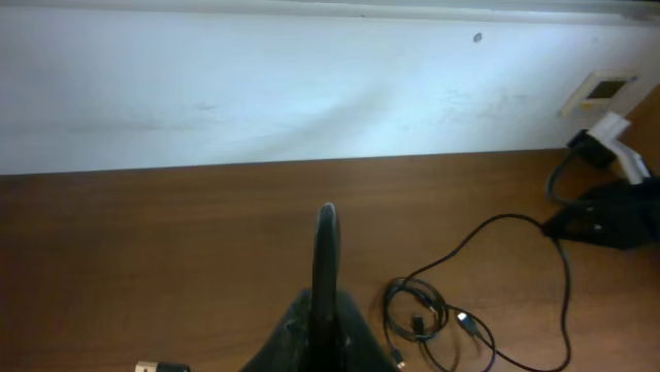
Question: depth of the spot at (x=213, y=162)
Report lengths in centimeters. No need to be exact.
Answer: 80 centimeters.

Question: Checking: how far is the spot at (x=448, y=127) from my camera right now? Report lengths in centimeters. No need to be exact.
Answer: 84 centimeters.

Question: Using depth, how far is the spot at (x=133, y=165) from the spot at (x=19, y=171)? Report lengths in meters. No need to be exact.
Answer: 0.23 meters.

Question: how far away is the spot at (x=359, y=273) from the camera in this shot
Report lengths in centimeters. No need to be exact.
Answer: 68 centimeters.

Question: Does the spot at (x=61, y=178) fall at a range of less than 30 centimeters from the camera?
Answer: No.

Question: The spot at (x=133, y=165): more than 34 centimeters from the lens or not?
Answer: Yes.

